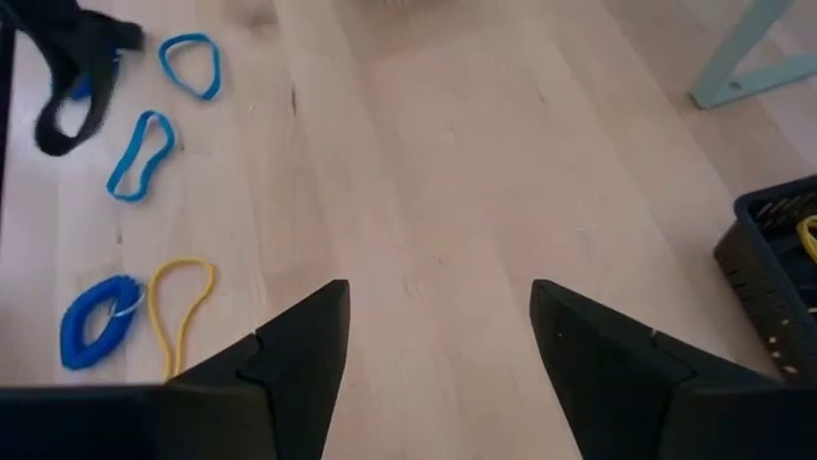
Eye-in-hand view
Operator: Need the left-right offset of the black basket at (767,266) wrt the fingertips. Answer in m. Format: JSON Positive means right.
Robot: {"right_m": 0.149}
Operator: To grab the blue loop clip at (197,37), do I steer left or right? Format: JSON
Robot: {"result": "left"}
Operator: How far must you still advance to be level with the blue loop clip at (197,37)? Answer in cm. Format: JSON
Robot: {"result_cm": 27.4}
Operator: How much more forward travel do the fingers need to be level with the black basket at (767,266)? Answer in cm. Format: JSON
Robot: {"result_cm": 6.9}
